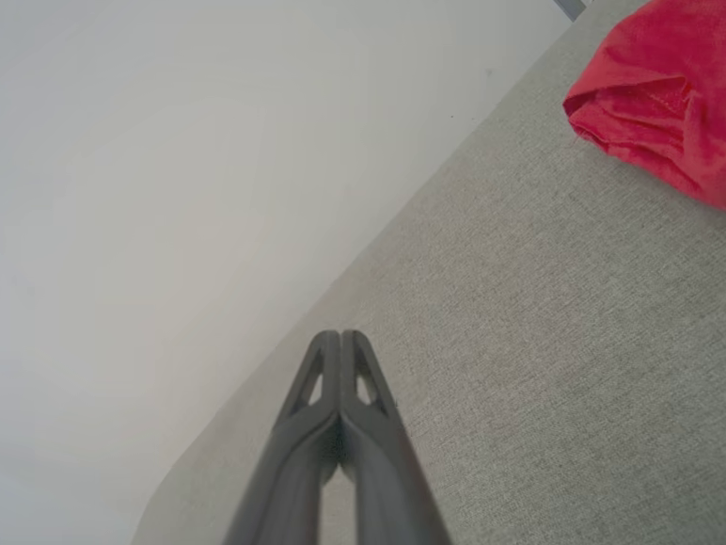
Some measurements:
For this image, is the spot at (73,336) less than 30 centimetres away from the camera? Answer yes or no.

No.

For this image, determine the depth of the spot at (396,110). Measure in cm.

63.6 centimetres.

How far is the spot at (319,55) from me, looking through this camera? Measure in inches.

23.5 inches.

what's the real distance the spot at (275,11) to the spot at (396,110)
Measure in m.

0.191 metres.

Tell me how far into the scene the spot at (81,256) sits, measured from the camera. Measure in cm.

65.4 centimetres.

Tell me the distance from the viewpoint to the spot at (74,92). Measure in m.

0.566 metres.

